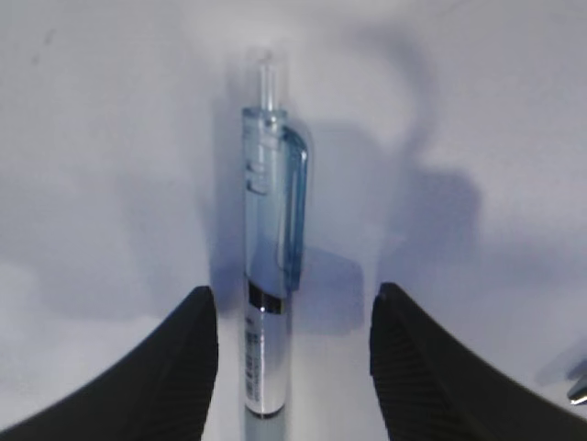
For the arm to point straight at the blue pen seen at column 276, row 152, its up/down shift in the gripper's own frame is 4.0 centimeters up.
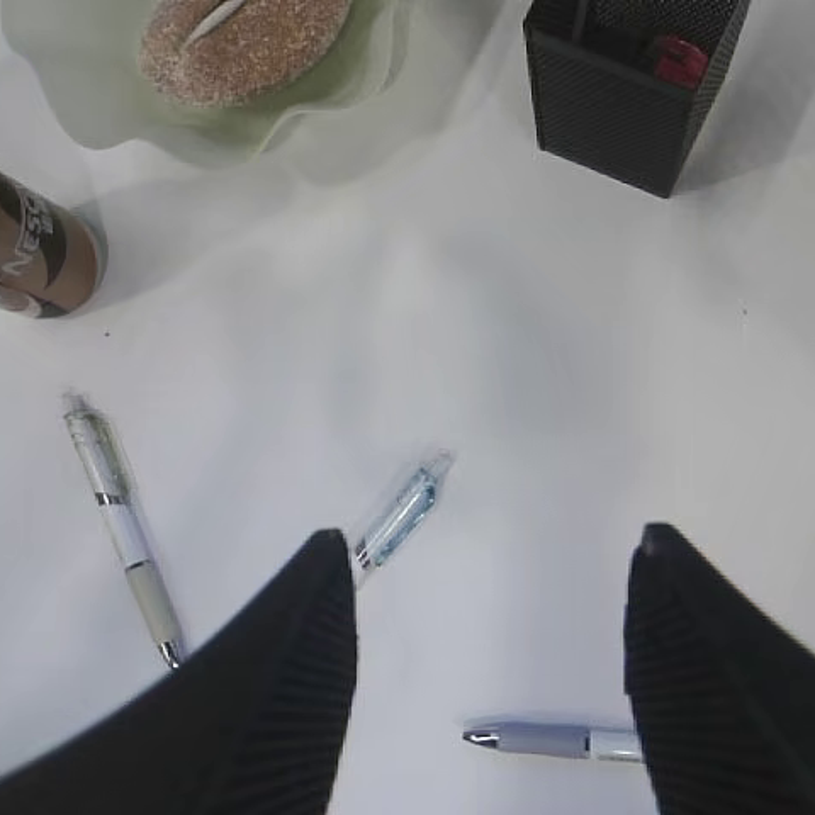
For the arm to point straight at the pen holder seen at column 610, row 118, its up/down shift in the gripper's own frame is 2.6 centimeters up.
